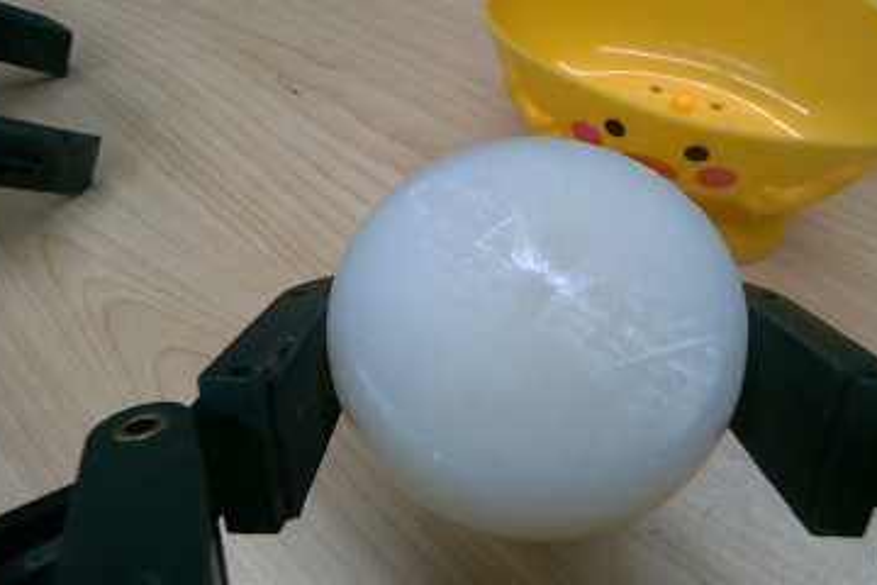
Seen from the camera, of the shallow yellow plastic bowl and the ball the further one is the shallow yellow plastic bowl.
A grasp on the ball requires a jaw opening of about 0.058m.
